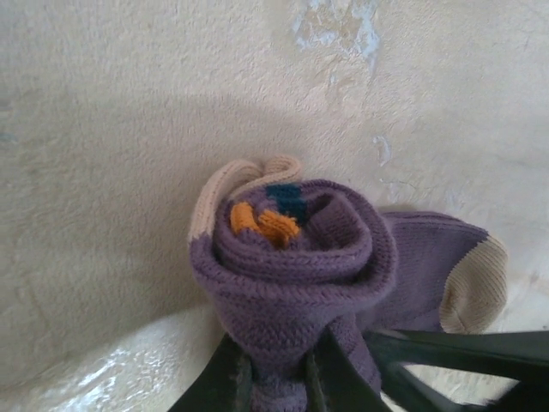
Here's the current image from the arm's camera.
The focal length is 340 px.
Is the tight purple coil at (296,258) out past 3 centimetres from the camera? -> Yes
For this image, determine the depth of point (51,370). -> Approx. 8.4 centimetres
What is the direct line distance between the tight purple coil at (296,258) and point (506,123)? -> Approx. 20.6 centimetres
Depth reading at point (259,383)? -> Approx. 6.8 centimetres
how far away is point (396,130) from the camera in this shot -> Approx. 14.3 centimetres
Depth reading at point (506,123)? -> Approx. 20.4 centimetres
